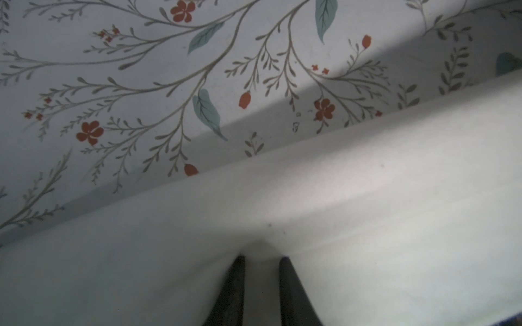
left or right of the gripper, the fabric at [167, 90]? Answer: Looks like left.
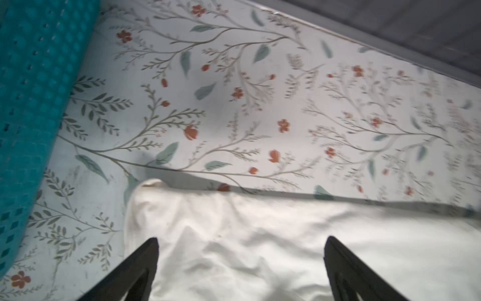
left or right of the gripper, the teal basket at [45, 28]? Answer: Looks like left.
